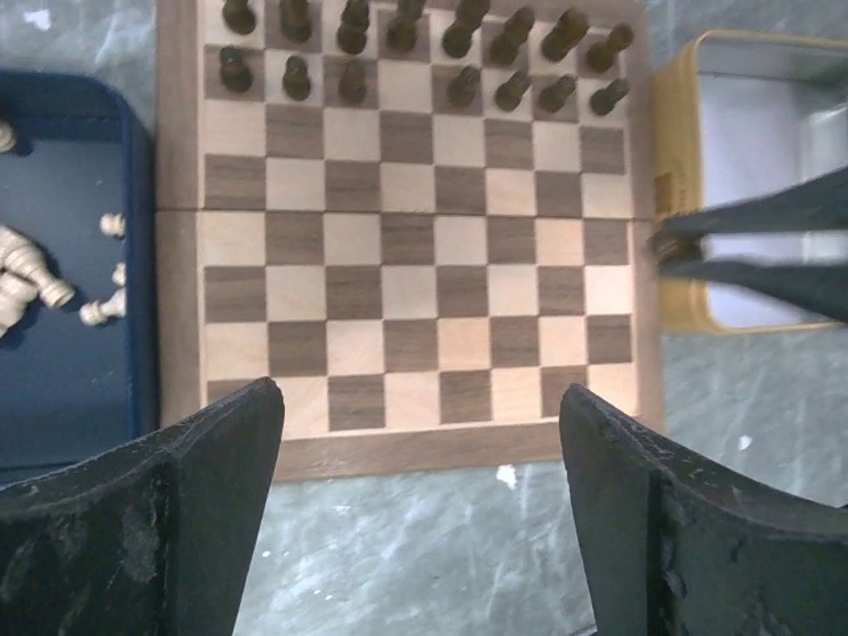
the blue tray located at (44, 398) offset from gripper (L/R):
Left: 0.202 meters.
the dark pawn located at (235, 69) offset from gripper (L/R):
Left: 0.099 meters.
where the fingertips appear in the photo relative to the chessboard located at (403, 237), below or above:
Below.
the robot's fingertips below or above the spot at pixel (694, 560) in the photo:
Above.
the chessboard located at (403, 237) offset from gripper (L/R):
Left: 0.017 meters.
